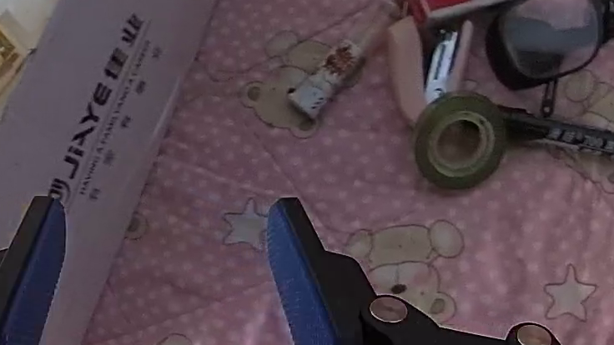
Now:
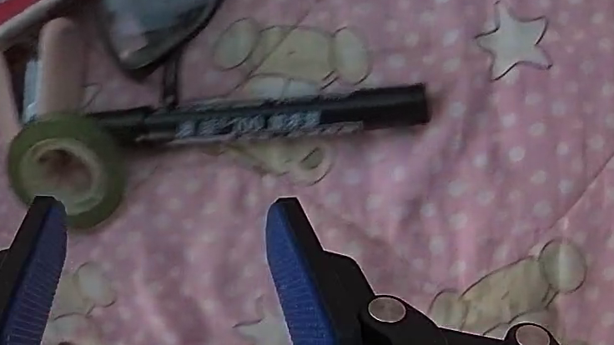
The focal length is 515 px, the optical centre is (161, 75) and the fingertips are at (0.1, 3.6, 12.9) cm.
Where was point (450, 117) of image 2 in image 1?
out of view
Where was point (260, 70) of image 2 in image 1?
[592, 109]
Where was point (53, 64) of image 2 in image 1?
[465, 55]
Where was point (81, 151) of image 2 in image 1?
[487, 128]
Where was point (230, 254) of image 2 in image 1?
[555, 230]
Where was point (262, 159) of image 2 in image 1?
[586, 169]
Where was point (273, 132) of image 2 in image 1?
[604, 151]
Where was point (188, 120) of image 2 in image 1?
[557, 127]
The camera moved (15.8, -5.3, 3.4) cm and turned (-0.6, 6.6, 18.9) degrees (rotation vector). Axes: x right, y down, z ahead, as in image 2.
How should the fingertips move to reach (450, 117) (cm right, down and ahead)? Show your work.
In image 1: out of view, so can't triangulate
Depth ≈ 15.0 cm
Right of the camera ≈ 9.5 cm
Down from the camera ≈ 1.4 cm
Offset = (right, down, depth) - fingertips = (9.5, 1.4, 15.0) - (0.1, 3.6, 12.9) = (9.4, -2.2, 2.1) cm
Between the fingers? no
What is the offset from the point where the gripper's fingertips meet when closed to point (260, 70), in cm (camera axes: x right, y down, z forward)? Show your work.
In image 1: (592, 109)
Lens distortion: too large to triangulate
Depth ≈ 18.7 cm
Right of the camera = (x - centre x) × depth / focal length = (260 - 161) × 18.7 / 515 = 3.6 cm
Down from the camera = (y - centre y) × depth / focal length = (70 - 75) × 18.7 / 515 = -0.2 cm
Offset = (right, down, depth) - fingertips = (3.6, -0.2, 18.7) - (0.1, 3.6, 12.9) = (3.5, -3.8, 5.8) cm
Between the fingers? no
